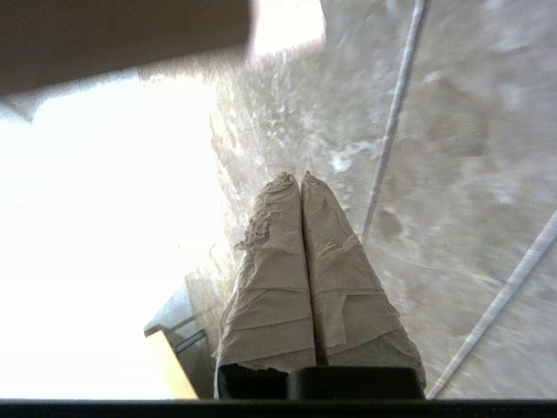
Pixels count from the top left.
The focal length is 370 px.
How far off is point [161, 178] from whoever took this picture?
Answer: 24.5 inches
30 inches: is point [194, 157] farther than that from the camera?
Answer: nope
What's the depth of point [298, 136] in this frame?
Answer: 11.4 inches
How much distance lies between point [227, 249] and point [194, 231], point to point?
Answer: 5.1 inches
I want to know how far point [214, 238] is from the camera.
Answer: 22.6 inches
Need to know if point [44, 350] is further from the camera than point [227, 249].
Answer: yep
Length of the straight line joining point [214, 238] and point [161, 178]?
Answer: 5.8 inches
